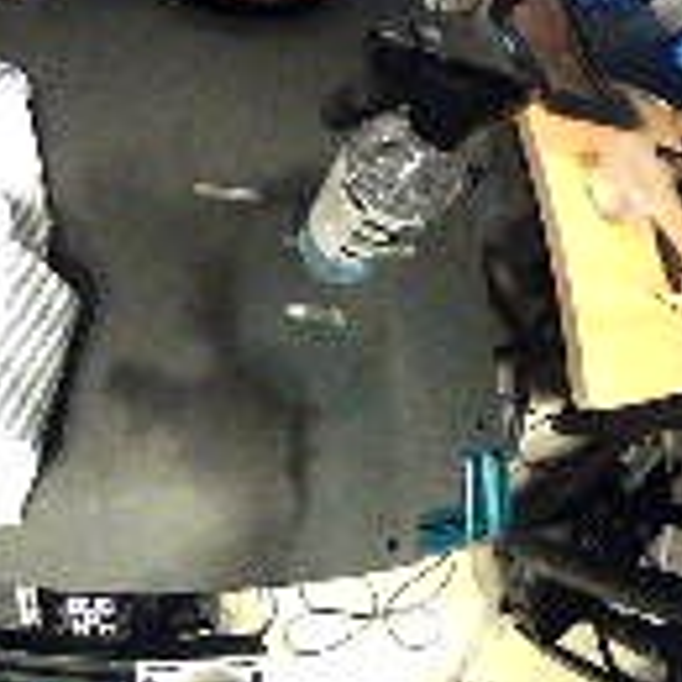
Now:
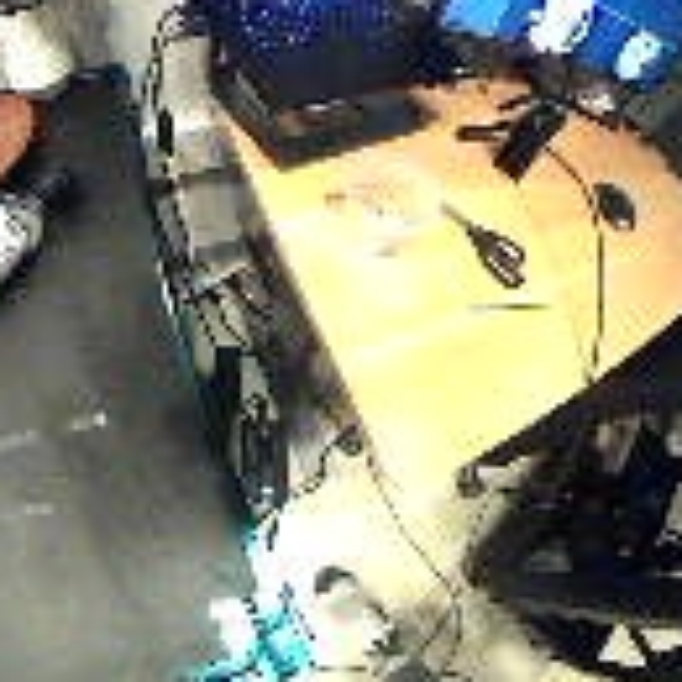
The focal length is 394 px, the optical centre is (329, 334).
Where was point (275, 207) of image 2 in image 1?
[542, 139]
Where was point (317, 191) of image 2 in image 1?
[571, 143]
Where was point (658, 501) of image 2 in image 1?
[646, 531]
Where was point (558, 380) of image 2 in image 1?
out of view
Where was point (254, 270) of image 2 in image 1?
hidden
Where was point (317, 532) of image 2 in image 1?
hidden
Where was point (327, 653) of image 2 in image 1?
hidden
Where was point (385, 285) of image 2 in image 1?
[605, 243]
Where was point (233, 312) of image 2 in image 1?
hidden
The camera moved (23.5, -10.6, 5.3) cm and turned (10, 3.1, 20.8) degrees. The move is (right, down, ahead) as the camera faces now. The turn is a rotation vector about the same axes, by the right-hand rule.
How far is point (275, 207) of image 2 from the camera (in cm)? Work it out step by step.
Same point in image 1: (542, 139)
Lens distortion: too large to triangulate
Depth ≈ 47.6 cm
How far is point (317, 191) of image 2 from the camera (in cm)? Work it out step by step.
Same point in image 1: (571, 143)
Lens distortion: too large to triangulate
Depth ≈ 50.5 cm
